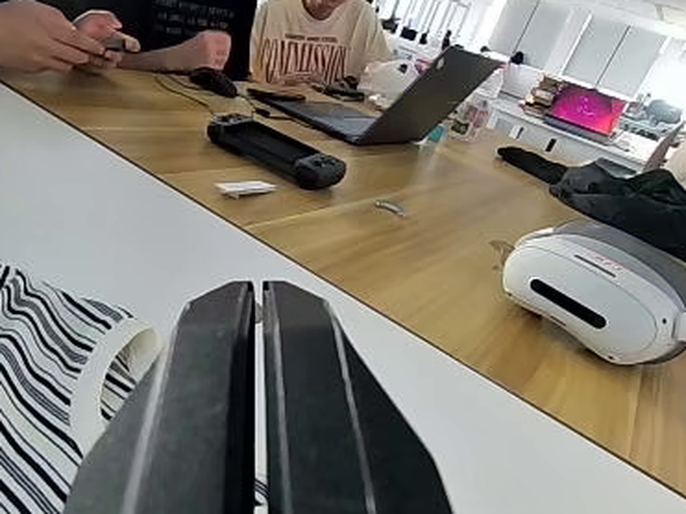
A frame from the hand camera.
the point at 583,494 camera depth: 15 inches.
camera-to-point at 392,330 distance: 20 inches.
depth of the wooden desk at 446,257: 28 inches.
range the wooden desk at 446,257 to the point at 666,281: 9 inches.
the point at 324,52 depth from viewpoint: 70 inches.
the point at 666,281 distance from viewpoint: 23 inches.
